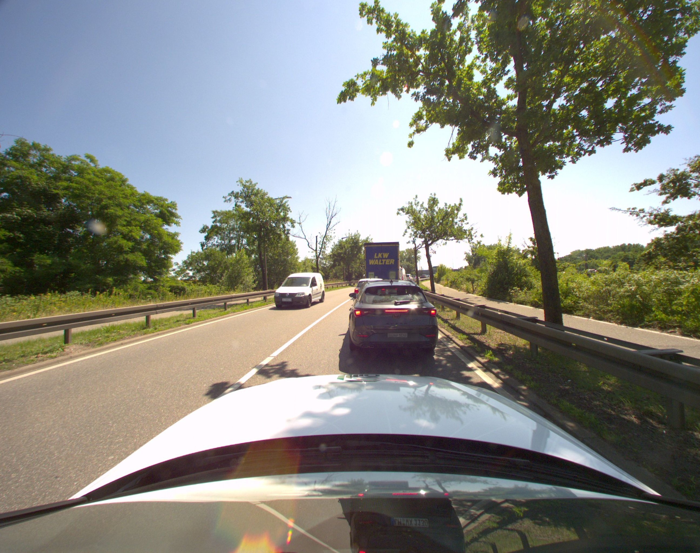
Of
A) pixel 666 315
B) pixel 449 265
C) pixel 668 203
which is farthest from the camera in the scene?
pixel 449 265

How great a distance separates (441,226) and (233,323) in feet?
38.4

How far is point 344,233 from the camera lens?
41381 millimetres

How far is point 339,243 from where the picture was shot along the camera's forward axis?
38.9 m

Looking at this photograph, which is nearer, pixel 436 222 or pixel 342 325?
pixel 342 325

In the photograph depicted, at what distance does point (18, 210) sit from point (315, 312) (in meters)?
20.6

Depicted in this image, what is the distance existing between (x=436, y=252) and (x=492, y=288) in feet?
43.6

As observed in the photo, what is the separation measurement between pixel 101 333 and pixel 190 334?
2.05 meters

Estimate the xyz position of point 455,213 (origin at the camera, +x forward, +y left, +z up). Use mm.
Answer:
(13769, -5269, 3174)

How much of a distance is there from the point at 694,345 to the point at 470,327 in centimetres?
364

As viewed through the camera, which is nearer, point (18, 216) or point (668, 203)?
point (668, 203)

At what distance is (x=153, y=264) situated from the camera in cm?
2053

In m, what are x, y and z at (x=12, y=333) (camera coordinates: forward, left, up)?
(4.60, 6.01, -1.01)

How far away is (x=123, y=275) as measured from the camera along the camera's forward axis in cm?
1901

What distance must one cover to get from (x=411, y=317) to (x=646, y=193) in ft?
45.7

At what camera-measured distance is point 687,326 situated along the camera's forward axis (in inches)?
212

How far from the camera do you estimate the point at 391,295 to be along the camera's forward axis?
479 centimetres

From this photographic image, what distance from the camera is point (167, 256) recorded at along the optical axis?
867 inches

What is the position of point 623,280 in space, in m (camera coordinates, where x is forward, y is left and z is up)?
(7.02, -7.19, -0.14)

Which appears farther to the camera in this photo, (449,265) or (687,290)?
(449,265)

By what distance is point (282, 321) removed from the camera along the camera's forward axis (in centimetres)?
908

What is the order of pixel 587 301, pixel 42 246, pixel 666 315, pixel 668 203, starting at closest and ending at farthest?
pixel 666 315
pixel 587 301
pixel 668 203
pixel 42 246

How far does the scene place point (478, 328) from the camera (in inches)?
264
